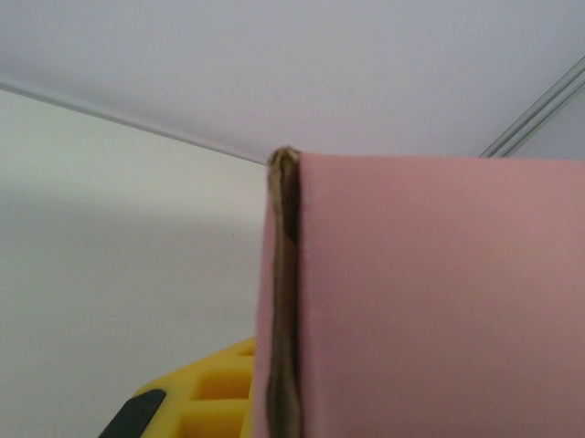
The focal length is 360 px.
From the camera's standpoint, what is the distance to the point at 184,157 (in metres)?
0.502

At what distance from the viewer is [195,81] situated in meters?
0.512

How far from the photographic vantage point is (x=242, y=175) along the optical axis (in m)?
0.549

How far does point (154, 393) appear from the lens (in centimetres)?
6.2

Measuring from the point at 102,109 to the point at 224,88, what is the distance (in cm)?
17.1

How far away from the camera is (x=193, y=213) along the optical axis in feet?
1.431

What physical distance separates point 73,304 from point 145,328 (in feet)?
0.198

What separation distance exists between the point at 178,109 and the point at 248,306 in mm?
325

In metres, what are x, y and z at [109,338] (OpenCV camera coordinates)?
(-0.145, 0.096, 0.286)

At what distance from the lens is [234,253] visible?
427 millimetres

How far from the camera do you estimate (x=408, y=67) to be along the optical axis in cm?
57.6

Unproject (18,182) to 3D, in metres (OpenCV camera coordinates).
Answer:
(-0.256, -0.034, 0.335)

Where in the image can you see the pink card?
(439,300)

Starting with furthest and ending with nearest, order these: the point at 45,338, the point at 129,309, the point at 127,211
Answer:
the point at 127,211
the point at 129,309
the point at 45,338

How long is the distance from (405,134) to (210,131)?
1.216ft

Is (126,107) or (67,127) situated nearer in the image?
(67,127)

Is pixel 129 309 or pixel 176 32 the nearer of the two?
pixel 129 309

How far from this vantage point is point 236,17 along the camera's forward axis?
459mm
